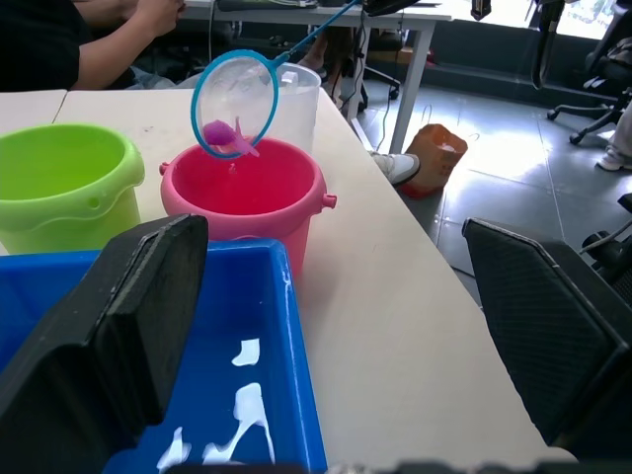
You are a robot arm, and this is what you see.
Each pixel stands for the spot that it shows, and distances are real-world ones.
Can you estimate how far pixel (544, 299) is from pixel (419, 76)? Round it.
125 centimeters
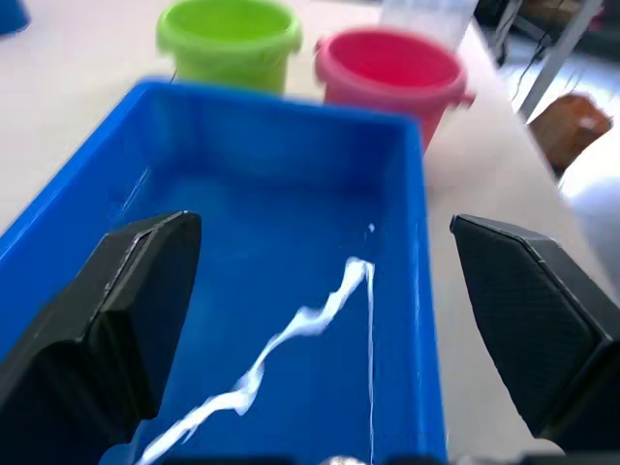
Can you estimate how far pixel (415, 186) is from pixel (325, 50)? Round it.
15 centimeters
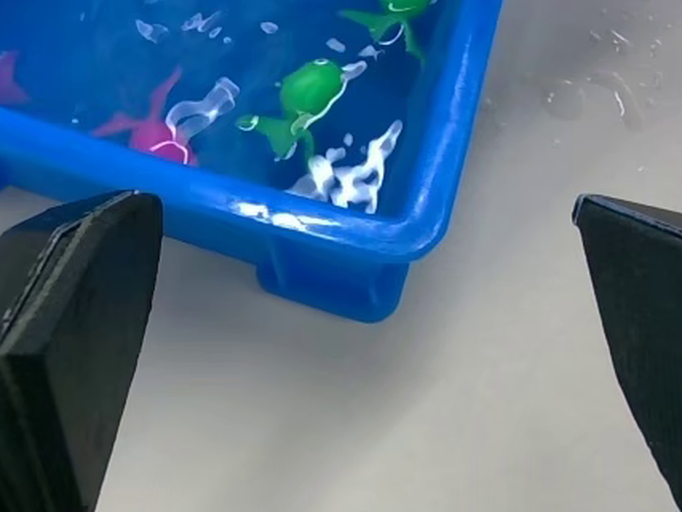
Can you estimate how far pixel (80, 308) is from pixel (278, 428)? Round it.
14 centimeters
